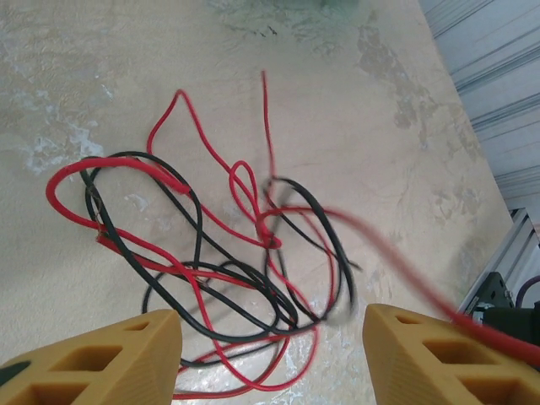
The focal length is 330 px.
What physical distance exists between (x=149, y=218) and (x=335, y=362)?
195 mm

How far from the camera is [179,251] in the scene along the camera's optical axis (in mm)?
226

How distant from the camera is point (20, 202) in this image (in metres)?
0.181

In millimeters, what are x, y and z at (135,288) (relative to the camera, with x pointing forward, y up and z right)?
(205, -55, -82)

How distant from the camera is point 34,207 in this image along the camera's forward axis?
185 mm

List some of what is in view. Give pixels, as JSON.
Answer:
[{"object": "blurred red strand", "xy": [405, 266]}]

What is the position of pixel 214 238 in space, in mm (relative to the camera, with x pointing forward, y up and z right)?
(243, -28, -38)

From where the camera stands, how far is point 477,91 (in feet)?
1.932

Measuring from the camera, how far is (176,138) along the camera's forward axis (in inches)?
9.58

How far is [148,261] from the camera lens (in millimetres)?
206

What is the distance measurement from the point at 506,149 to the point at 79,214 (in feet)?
2.228

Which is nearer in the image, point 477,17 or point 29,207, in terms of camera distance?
point 29,207

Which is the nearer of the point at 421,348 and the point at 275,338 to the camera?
the point at 421,348

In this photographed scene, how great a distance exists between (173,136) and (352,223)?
0.191 metres

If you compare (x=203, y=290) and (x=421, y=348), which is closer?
(x=421, y=348)

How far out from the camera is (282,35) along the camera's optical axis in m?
0.334

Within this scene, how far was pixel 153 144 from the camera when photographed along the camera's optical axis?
232 mm

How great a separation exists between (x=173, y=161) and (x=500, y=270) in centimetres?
50.9
